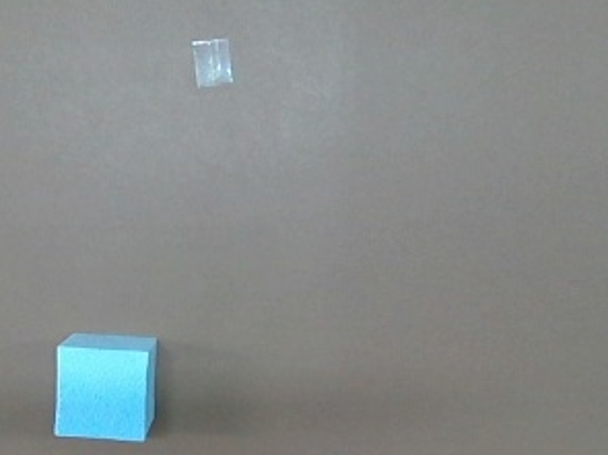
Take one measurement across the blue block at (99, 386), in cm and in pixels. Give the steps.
True span: about 6.2 cm
Edge pixels: (57, 385), (154, 389)
Span in pixels = sqrt((154 - 57)^2 + (389 - 385)^2) = 97 px
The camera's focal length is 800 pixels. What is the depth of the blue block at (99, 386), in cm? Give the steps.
Depth = focal length * true span / span in pixels = 800 * 6.2 / 97 = 51.1 cm
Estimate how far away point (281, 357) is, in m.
0.565
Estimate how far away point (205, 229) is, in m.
0.551
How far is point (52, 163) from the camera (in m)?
0.546
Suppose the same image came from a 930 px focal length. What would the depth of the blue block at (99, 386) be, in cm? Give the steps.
Depth = focal length * true span / span in pixels = 930 * 6.2 / 97 = 59.4 cm
